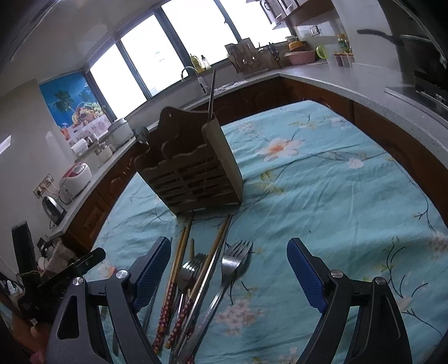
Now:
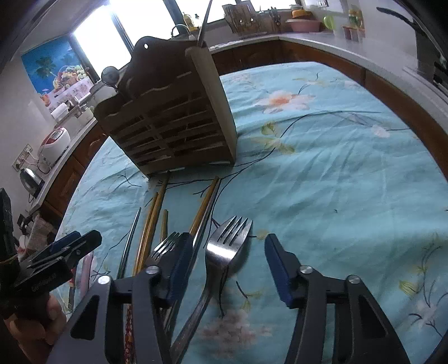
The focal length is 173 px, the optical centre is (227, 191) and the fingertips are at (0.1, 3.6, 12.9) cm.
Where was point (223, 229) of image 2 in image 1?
[232, 248]
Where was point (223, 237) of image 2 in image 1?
[232, 253]
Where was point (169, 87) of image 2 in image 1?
[193, 154]
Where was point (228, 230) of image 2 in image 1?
[236, 249]
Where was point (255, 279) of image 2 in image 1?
[254, 278]
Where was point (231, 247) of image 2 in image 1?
[238, 259]
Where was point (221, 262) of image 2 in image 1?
[231, 268]
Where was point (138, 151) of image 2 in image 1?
[169, 196]
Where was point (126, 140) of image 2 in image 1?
[160, 187]
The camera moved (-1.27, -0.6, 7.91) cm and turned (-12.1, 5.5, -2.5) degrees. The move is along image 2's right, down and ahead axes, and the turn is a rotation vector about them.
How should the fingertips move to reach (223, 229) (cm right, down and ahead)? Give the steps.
Same point in image 1: (232, 248)
Lens distortion: too large to triangulate
Depth ≈ 14.6 cm
Right of the camera = (x - centre x) × depth / focal length = (223 - 227) × 14.6 / 173 = -0.3 cm
Down from the camera = (y - centre y) × depth / focal length = (229 - 191) × 14.6 / 173 = 3.2 cm
Offset = (right, down, depth) - fingertips = (-0.3, 3.2, 14.6) - (0.1, 3.6, 12.9) = (-0.4, -0.4, 1.7) cm
Between the fingers? no
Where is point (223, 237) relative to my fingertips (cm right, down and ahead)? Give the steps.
Same point in image 1: (232, 253)
Lens distortion: too large to triangulate
Depth ≈ 14.0 cm
Right of the camera = (x - centre x) × depth / focal length = (223 - 227) × 14.0 / 173 = -0.3 cm
Down from the camera = (y - centre y) × depth / focal length = (237 - 191) × 14.0 / 173 = 3.7 cm
Offset = (right, down, depth) - fingertips = (-0.3, 3.7, 14.0) - (0.1, 3.6, 12.9) = (-0.4, 0.1, 1.1) cm
Between the fingers? maybe
